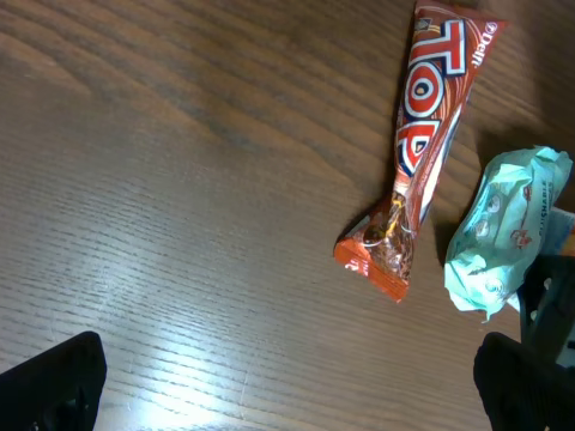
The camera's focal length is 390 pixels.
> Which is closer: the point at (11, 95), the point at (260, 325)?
the point at (11, 95)
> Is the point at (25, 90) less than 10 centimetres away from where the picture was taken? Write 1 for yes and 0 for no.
0
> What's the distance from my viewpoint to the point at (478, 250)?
About 24.3 centimetres from the camera.
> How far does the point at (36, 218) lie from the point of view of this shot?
Around 22.3 centimetres.
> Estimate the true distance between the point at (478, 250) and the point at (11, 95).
Around 28.5 centimetres.
